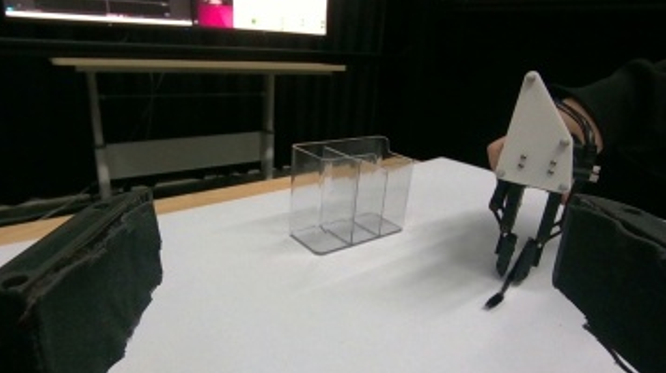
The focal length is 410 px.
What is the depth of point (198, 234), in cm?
43.8
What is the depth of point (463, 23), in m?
1.316
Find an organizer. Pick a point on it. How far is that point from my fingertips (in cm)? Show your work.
Where the fingertips would meet: pixel (356, 215), depth ≈ 11.2 cm
Organizer: pixel (349, 176), depth ≈ 39.7 cm
Ahead = object depth - fingertip depth = 39.7 - 11.2 = 28.5 cm
Right of the fingertips ≈ 2.1 cm
Down from the fingertips ≈ -2.2 cm
Straight-line distance = √(ahead² + right² + down²) = √(28.5² + 2.1² + (-2.2)²) = 28.7 cm
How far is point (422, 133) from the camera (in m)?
1.587
